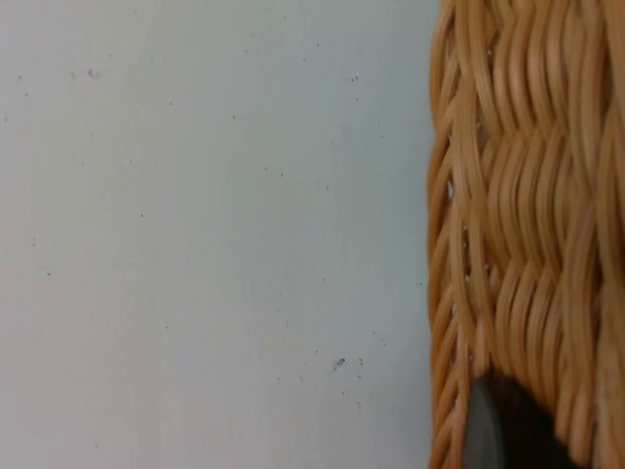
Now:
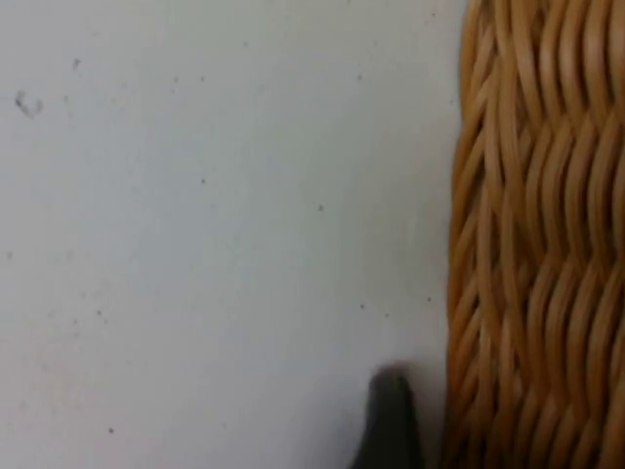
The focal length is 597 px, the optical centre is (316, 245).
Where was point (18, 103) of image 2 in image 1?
[88, 74]
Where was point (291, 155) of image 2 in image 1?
[211, 91]
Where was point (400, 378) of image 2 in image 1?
on the gripper
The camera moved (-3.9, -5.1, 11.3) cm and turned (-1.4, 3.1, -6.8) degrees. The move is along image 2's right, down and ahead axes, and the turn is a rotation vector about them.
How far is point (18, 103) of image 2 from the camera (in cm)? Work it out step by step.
Match in image 1: (88, 74)
Lens distortion: small
Corrected for the turn = (88, 74) rotated by (1.4, -3.1, 6.8) degrees = (72, 26)
Shift in y = 26 - 103 = -77 px
Pixels from centre = 26 - 245 = -219 px
Depth = (focal length * move down - pixels from centre * move ahead) / shift = (597 * (-5.1) - (-219) * 11.3) / (-77) = (-3044.7 - (-2474.7)) / (-77) = -570 / (-77) = 7.4 cm
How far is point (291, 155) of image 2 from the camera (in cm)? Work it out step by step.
Match in image 1: (211, 91)
Lens distortion: small
Corrected for the turn = (211, 91) rotated by (1.4, -3.1, 6.8) degrees = (197, 60)
Shift in y = 60 - 155 = -95 px
Pixels from centre = 60 - 245 = -185 px
Depth = (focal length * move down - pixels from centre * move ahead) / shift = (597 * (-5.1) - (-185) * 11.3) / (-95) = (-3044.7 - (-2090.5)) / (-95) = -954.2 / (-95) = 10.0 cm
